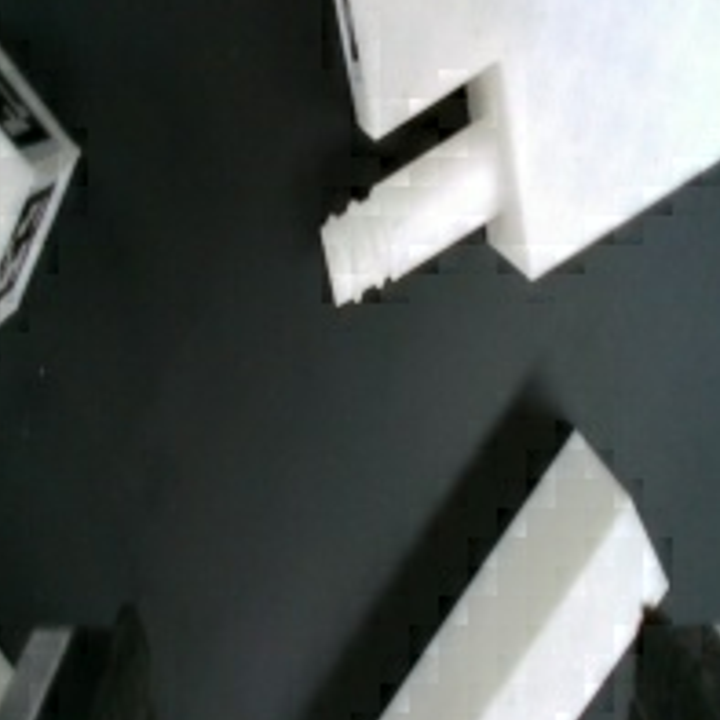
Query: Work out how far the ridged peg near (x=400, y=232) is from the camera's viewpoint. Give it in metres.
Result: The depth is 0.144 metres.
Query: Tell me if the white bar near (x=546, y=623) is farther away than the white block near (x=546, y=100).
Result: Yes
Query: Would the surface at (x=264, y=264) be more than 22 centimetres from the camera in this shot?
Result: No
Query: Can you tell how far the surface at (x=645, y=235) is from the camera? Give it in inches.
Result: It's 6.8 inches away.
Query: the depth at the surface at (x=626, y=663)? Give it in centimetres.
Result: Depth: 19.8 centimetres.
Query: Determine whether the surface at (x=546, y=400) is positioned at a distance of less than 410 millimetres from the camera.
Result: Yes
